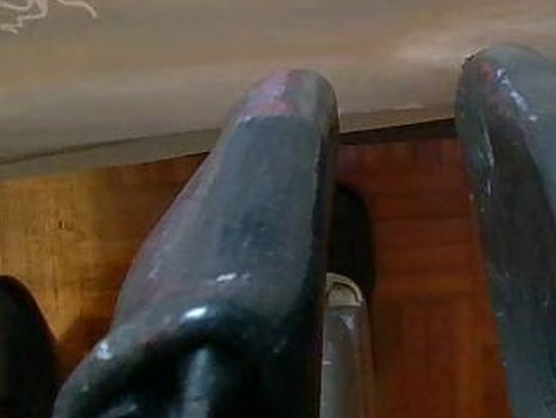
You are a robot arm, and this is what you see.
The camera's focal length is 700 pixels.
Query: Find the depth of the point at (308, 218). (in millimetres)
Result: Looks like 64 millimetres.
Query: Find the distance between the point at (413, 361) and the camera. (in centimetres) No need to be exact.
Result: Depth: 69 centimetres.
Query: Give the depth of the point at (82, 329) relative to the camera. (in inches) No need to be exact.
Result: 29 inches.
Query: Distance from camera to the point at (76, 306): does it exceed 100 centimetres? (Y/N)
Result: N
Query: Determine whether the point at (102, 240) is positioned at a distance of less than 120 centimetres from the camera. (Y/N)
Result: Y
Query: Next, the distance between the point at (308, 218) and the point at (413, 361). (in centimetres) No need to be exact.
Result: It comes to 66 centimetres.
